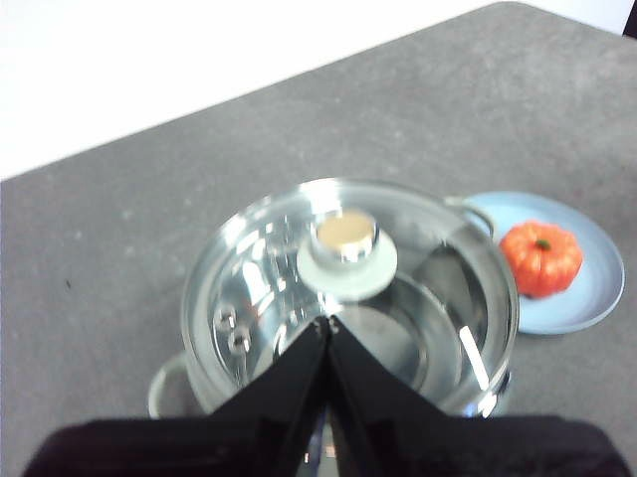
further back: the lid seen at (399, 298) or the spot at (485, 104): the spot at (485, 104)
the plate seen at (597, 294) camera range: 470 mm
Distance (the lid seen at (399, 298), the pumpkin seen at (539, 257)): 144 mm
depth at the spot at (317, 436): 111 mm
the spot at (560, 265) depth from viewpoint: 442 mm
